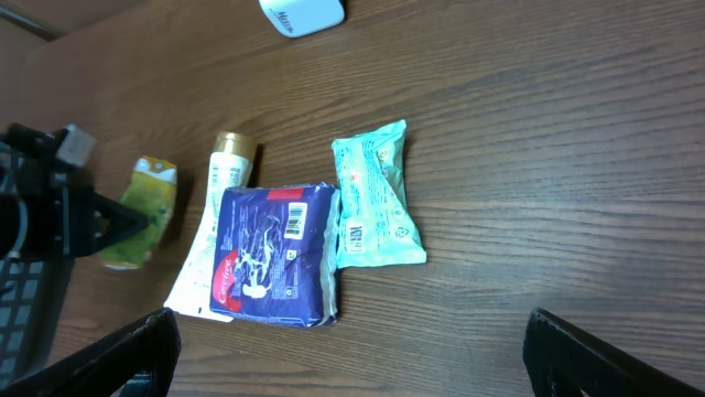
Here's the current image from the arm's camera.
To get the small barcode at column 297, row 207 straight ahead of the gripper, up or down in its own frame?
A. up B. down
B. down
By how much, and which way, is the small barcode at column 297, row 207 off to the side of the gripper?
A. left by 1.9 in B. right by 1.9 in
A. left by 1.9 in
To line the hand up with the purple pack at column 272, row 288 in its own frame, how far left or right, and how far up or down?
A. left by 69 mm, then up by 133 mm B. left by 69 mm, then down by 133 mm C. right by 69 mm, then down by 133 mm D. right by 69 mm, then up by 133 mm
B. left by 69 mm, then down by 133 mm
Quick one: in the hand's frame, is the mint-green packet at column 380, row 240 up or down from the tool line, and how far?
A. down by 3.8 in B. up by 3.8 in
A. down by 3.8 in
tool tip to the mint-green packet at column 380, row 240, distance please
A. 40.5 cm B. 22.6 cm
B. 22.6 cm
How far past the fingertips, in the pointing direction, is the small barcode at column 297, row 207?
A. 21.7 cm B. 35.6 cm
A. 21.7 cm
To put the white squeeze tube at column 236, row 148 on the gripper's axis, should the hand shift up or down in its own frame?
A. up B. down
B. down
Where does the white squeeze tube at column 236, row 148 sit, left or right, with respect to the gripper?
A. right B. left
B. left
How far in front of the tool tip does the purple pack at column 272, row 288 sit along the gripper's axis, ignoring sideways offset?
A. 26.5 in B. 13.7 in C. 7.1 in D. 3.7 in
C. 7.1 in
